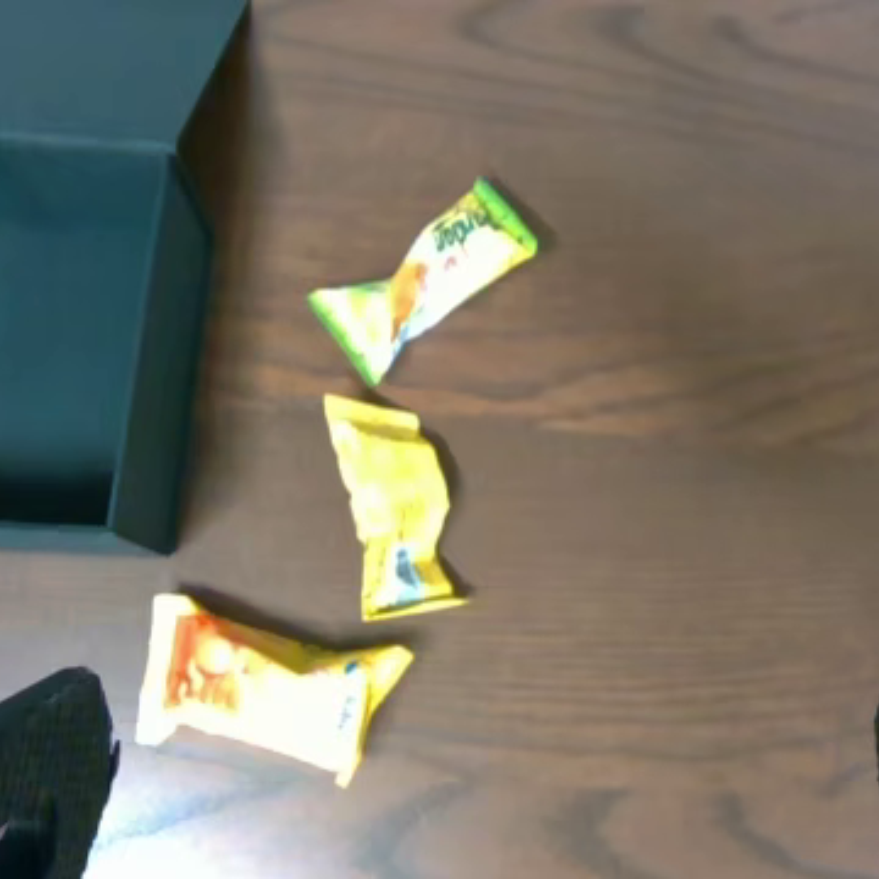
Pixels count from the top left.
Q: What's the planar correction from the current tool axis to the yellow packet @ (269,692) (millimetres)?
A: Left 96 mm, then down 180 mm
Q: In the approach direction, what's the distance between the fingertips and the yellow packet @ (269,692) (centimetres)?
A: 20.1 cm
